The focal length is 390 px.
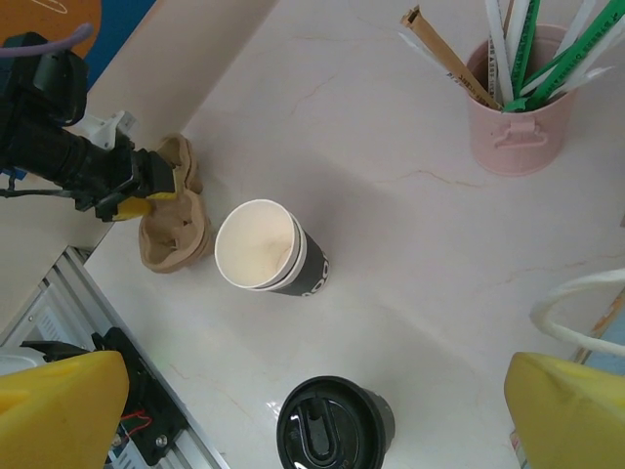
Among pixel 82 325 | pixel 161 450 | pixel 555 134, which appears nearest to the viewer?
pixel 555 134

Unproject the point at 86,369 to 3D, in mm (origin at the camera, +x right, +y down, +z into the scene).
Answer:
(-47, 28, 80)

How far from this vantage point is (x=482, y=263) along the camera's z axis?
15.55 inches

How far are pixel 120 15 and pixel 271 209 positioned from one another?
425 mm

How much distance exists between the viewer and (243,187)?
561mm

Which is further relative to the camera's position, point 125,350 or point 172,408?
point 125,350

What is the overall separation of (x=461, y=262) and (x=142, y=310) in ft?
1.468

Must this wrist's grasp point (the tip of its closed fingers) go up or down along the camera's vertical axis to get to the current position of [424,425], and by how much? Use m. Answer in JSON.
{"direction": "down", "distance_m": 0.152}

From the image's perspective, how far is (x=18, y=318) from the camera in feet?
2.217

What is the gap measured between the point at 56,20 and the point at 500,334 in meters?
0.668

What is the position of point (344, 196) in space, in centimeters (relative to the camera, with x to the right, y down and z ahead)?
(4.3, -4.8, 48.7)

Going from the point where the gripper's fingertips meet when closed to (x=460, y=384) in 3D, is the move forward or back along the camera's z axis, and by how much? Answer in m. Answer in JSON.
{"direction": "forward", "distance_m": 0.274}

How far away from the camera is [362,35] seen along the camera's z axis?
562mm

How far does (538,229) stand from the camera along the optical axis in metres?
0.384

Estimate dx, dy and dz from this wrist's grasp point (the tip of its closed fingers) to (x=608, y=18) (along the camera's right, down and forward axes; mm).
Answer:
(198, -178, 161)

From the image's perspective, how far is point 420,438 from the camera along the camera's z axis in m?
0.367

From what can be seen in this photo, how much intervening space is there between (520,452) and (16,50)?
579 mm

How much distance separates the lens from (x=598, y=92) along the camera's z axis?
0.402 m

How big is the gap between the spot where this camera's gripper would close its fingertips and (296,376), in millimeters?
367

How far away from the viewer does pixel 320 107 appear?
54.9cm

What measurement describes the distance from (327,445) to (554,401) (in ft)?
0.797

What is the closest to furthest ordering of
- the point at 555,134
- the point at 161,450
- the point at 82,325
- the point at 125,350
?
the point at 555,134
the point at 161,450
the point at 125,350
the point at 82,325

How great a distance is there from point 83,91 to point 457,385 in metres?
0.479

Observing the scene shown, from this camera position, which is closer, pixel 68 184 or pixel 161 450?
pixel 68 184

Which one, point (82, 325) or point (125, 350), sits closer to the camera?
point (125, 350)

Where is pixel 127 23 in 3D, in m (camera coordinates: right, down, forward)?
(-0.277, -0.319, 0.575)

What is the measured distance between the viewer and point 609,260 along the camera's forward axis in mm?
350
